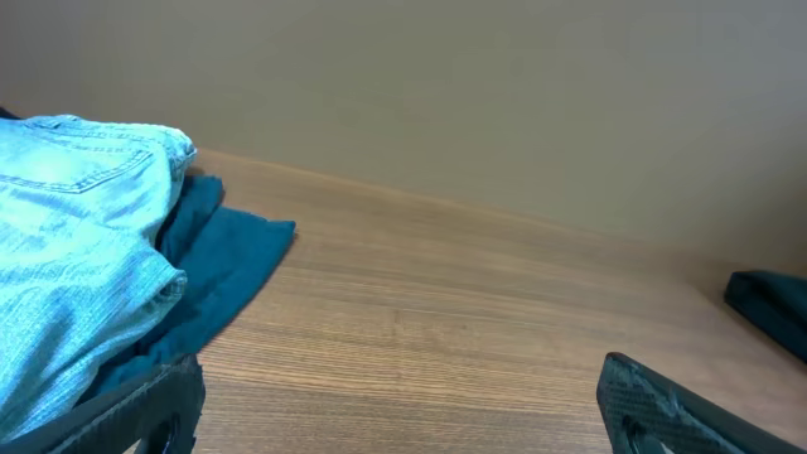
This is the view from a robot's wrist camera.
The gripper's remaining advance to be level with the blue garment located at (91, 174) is 0.250 m.
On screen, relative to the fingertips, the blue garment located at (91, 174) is higher.
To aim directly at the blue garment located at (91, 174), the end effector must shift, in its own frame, down.
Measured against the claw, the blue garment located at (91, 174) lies left.
